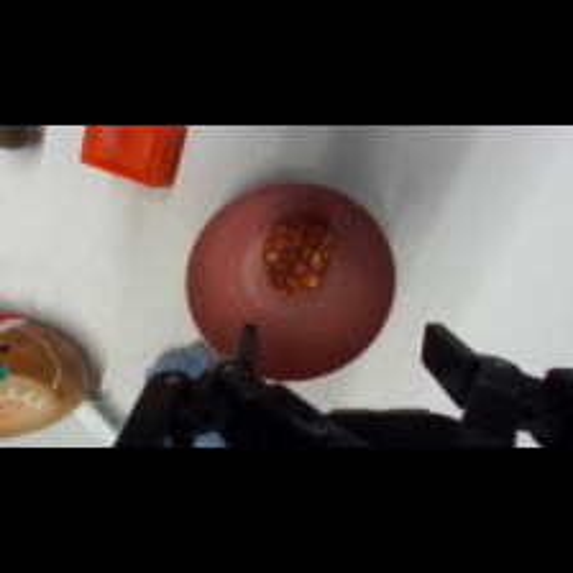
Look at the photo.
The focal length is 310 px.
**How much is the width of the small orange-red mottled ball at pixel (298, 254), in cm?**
6.2 cm

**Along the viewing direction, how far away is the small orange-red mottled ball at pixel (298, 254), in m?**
0.282 m

